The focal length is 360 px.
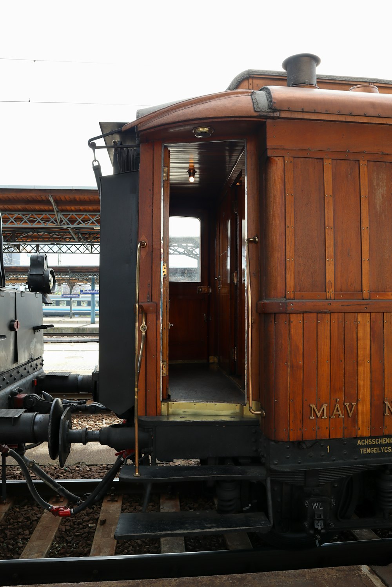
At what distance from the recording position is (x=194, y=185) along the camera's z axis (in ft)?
15.8

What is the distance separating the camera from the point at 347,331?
8.63 feet

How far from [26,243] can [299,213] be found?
19480mm

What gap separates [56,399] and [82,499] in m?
1.50

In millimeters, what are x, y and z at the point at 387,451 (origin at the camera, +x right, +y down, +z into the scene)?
(1425, 1179, 2678)

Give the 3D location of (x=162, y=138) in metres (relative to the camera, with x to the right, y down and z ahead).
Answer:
(-0.27, -1.23, 2.85)

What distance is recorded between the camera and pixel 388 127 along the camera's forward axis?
107 inches

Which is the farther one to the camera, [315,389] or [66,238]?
[66,238]

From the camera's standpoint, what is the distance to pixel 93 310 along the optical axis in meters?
29.3

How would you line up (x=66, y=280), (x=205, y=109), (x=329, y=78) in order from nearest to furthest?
(x=205, y=109) < (x=329, y=78) < (x=66, y=280)

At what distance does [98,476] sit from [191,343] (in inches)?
84.6

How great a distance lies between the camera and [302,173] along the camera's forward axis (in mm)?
2643

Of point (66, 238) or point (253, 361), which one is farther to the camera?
point (66, 238)

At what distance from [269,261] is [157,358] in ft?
3.72

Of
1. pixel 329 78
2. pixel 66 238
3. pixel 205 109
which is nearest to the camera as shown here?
pixel 205 109

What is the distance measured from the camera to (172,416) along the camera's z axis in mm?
2832

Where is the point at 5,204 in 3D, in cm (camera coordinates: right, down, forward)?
(-689, -324, 1298)

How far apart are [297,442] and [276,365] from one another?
579 millimetres

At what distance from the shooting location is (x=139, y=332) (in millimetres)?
2805

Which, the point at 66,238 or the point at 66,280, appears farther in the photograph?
the point at 66,280

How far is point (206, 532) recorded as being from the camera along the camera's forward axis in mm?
2355

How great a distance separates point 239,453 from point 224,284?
99.7 inches

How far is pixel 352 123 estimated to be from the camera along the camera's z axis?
2.67 metres
